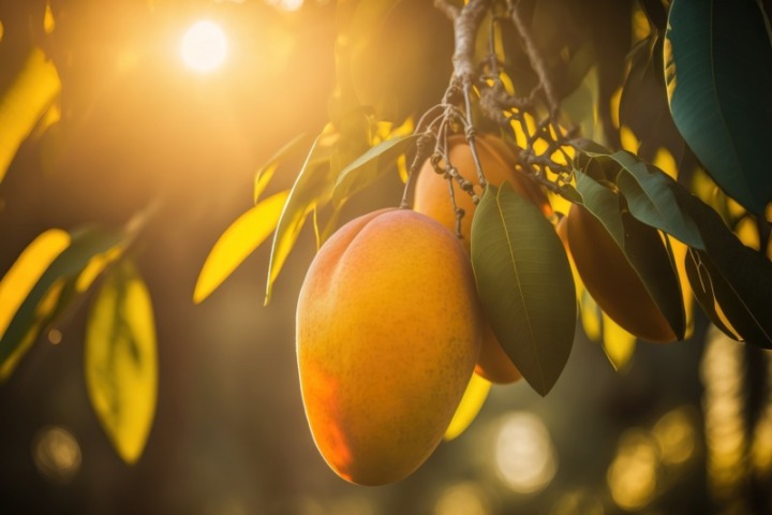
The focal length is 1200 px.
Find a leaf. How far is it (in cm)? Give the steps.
Position in the image: (523, 283)
Edge pixels: (498, 189), (551, 386)
Size in the image = √((551 − 498)² + (386 − 189)²) = 204 px
True size ≈ 8.4 cm
Distance = focal length × true size ÷ size in the image = 1200 × 8.4 ÷ 204 = 49.4 cm
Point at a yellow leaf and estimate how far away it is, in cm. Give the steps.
Position in the image: (122, 362)
Edge pixels: (120, 265), (127, 462)
Size in the image = √((127 − 120)² + (462 − 265)²) = 197 px
True size ≈ 11.2 cm
Distance = focal length × true size ÷ size in the image = 1200 × 11.2 ÷ 197 = 68.2 cm
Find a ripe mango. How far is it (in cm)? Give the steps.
Position in the image: (386, 342)
Edge pixels: (367, 484), (403, 209)
Size in the image = √((403 − 367)² + (484 − 209)²) = 277 px
True size ≈ 11.4 cm
Distance = focal length × true size ÷ size in the image = 1200 × 11.4 ÷ 277 = 49.4 cm
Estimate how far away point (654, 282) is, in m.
0.485
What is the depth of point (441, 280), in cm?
49.8
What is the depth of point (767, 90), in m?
0.473
